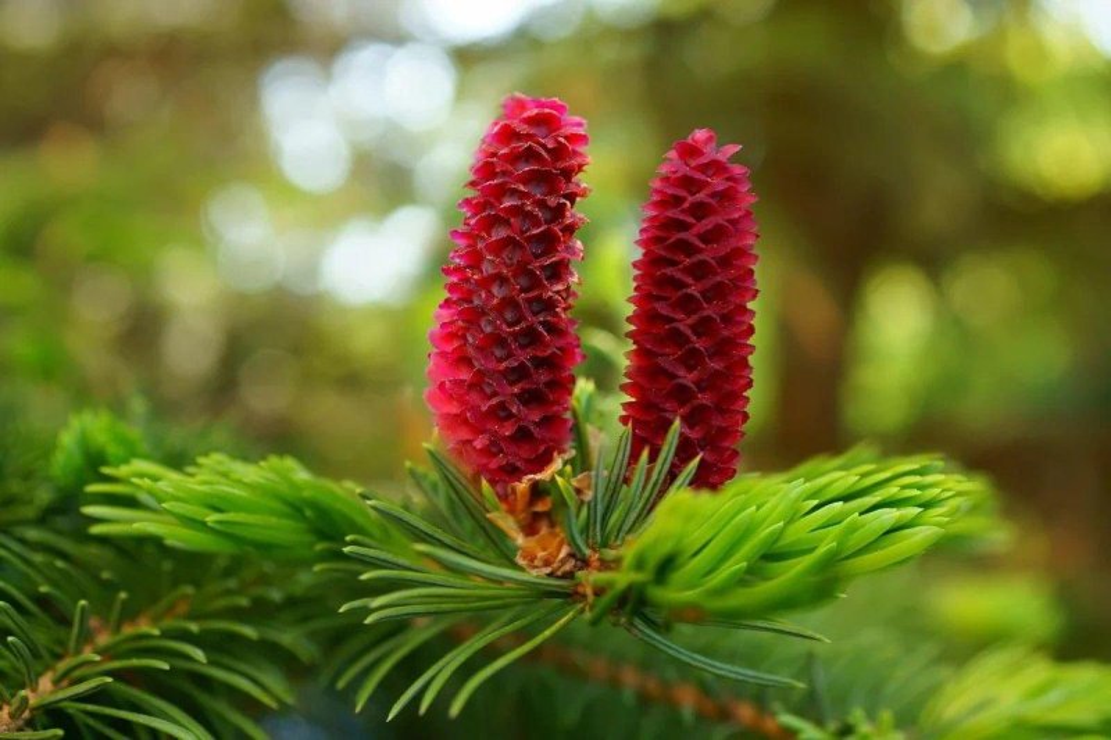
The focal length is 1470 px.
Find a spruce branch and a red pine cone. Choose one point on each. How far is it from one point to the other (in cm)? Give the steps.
Spruce branch: at (786, 537), depth ≈ 17.5 cm
Red pine cone: at (511, 297), depth ≈ 19.1 cm
Difference in the image plane ≈ 4.4 cm
Depth difference = 19.1 - 17.5 = 1.6 cm
Distance = √(difference in the image plane² + depth difference²) = √(4.4² + 1.6²) = 4.7 cm
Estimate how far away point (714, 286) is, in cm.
19.3
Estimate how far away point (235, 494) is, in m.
0.192
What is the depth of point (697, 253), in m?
0.193
